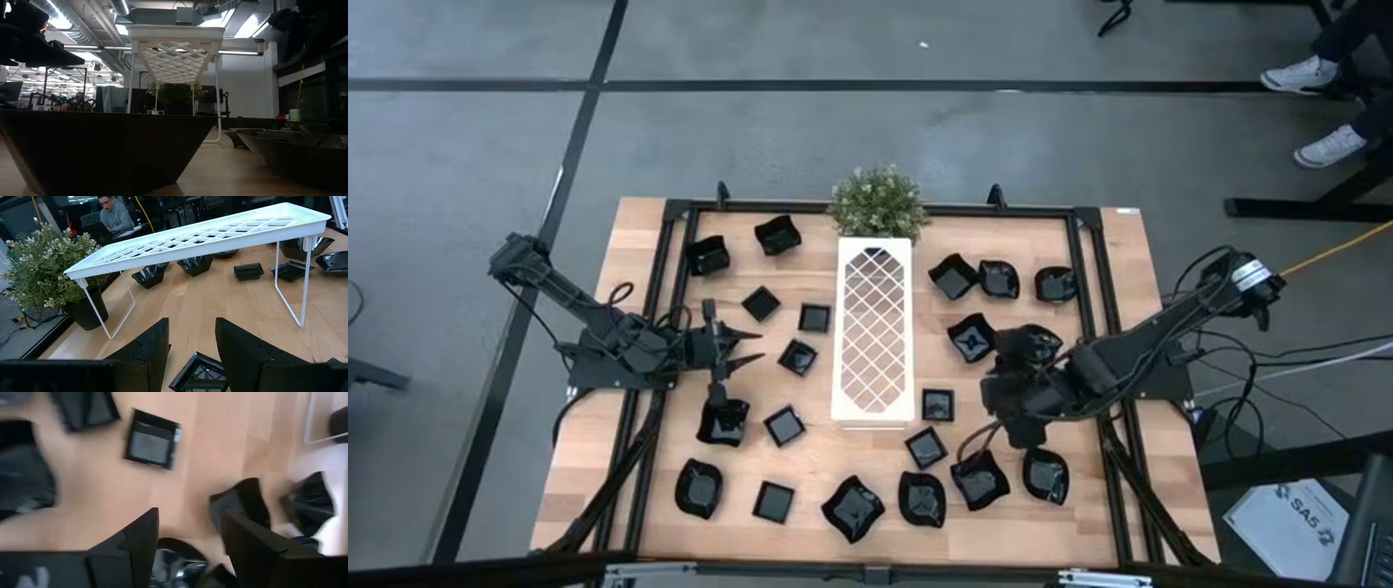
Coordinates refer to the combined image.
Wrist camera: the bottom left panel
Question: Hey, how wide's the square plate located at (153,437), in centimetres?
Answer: around 5.8 centimetres

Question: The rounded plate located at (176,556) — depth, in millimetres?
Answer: around 213 millimetres

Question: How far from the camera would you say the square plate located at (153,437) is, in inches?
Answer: around 8.4 inches

